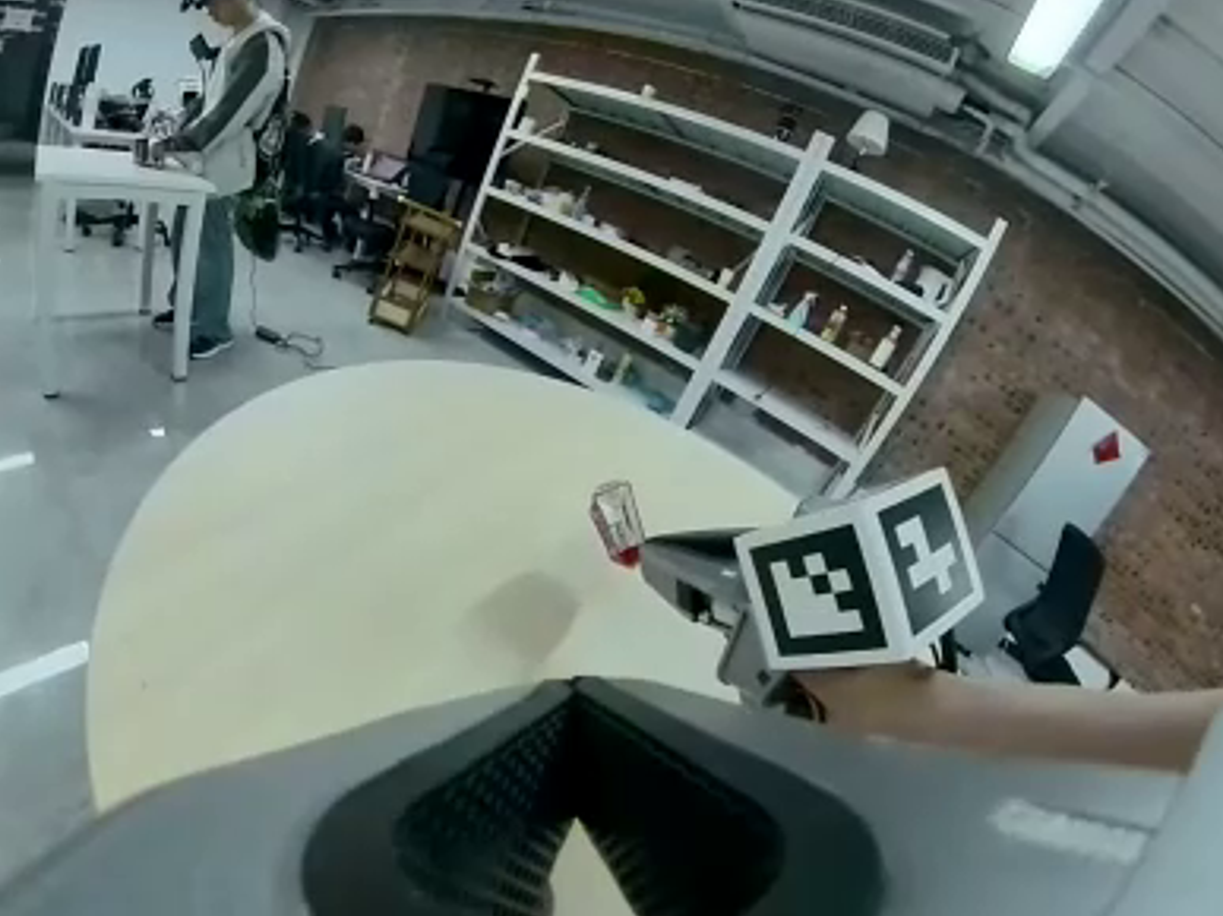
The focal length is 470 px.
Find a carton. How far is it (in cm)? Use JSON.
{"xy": [620, 525], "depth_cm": 34.8}
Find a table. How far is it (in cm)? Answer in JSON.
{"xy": [320, 538], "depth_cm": 35.2}
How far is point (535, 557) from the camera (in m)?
0.440
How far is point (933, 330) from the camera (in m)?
2.152
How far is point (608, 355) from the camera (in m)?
3.355
